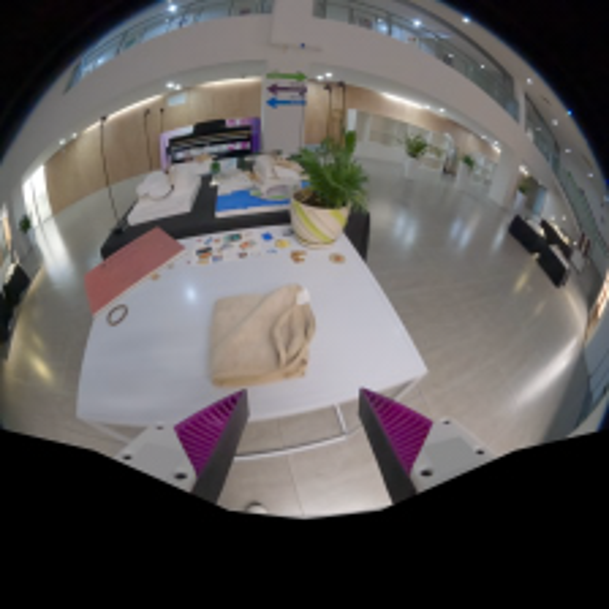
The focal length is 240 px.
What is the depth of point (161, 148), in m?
3.773
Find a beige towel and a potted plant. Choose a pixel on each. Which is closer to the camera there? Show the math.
Beige towel: pixel (256, 338), depth ~ 45.9 cm
Potted plant: pixel (319, 213), depth ~ 60.6 cm
Depths: 45.9 < 60.6
Answer: beige towel
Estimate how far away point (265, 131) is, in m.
2.794
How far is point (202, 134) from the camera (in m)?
2.730
